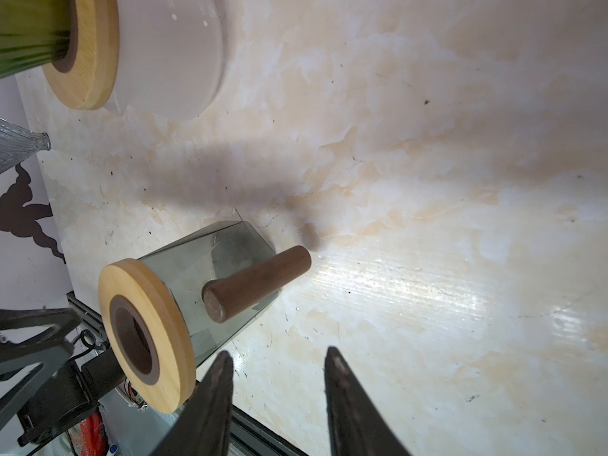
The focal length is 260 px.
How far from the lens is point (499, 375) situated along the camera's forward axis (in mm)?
164

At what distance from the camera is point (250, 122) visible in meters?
0.20

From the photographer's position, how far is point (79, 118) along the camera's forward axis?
0.35 metres

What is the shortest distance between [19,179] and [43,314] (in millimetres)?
595

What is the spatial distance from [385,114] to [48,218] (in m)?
0.79

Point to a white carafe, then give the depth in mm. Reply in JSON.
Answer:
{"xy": [166, 59], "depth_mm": 157}

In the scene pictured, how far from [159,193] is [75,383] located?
33.2 centimetres

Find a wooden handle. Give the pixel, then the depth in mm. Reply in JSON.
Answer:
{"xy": [257, 282], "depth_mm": 146}

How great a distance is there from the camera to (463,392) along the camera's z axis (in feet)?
0.58

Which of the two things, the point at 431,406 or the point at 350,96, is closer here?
the point at 350,96

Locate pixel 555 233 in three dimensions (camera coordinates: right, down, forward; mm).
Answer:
(118, 2, 135)

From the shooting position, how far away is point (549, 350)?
150 millimetres

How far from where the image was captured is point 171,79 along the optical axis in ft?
0.55

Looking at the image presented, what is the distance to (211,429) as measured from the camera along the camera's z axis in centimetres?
6.8

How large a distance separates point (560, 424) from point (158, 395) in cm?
23.0

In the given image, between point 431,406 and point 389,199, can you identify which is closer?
point 389,199

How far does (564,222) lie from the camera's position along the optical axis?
13.3cm

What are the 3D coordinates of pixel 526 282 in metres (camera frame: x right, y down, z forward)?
(0.113, 0.025, 0.146)
